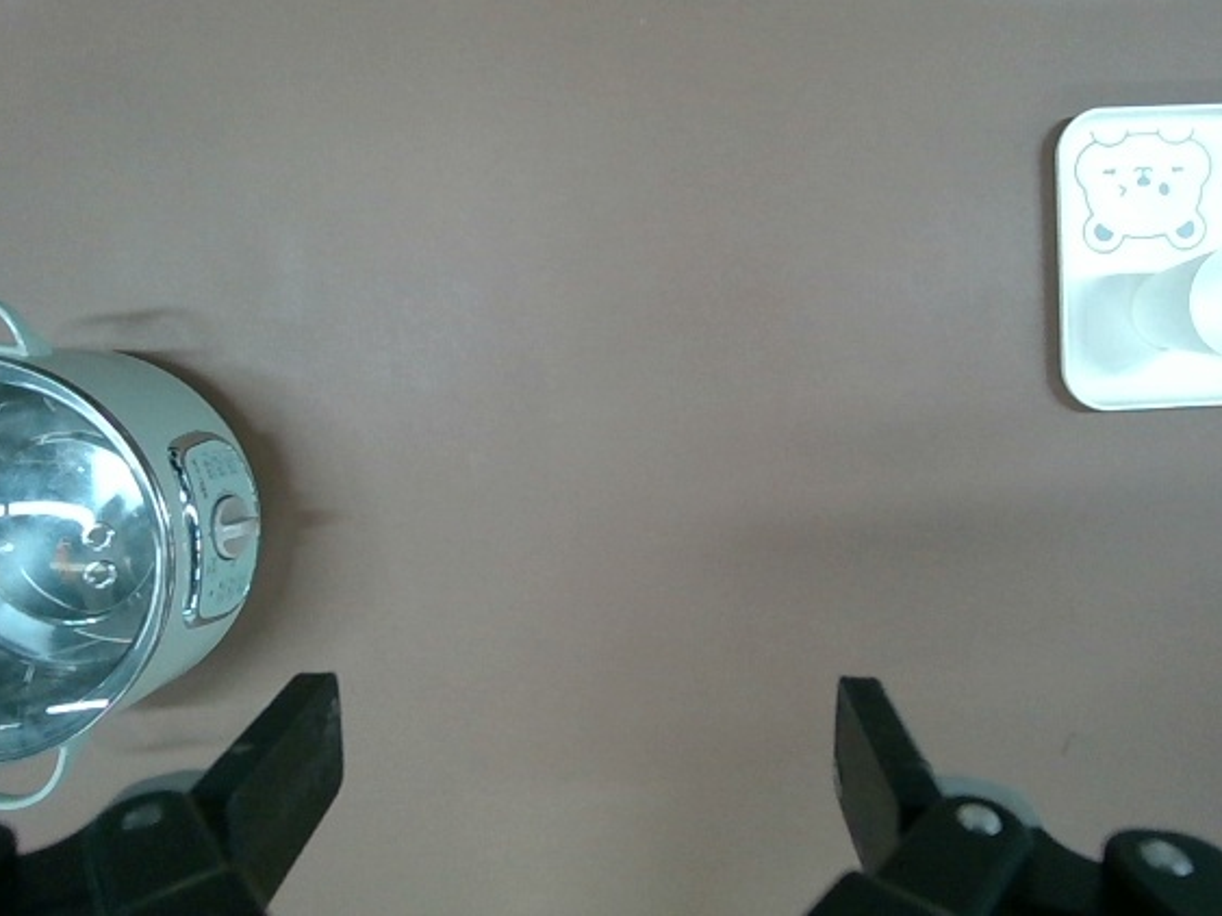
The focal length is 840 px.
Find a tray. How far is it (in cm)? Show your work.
Pixel: (1155, 365)
Endpoints: (1190, 104), (1196, 406)
Size in the image = √((1196 − 1190)² + (406 − 104)²) = 302 px
True size ≈ 22.3 cm
Depth = focal length × true size ÷ size in the image = 840 × 22.3 ÷ 302 = 62.0 cm
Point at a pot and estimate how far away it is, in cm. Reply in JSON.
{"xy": [70, 567], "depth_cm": 55.4}
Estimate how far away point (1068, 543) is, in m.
0.63
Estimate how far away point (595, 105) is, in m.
0.61
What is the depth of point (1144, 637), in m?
0.63
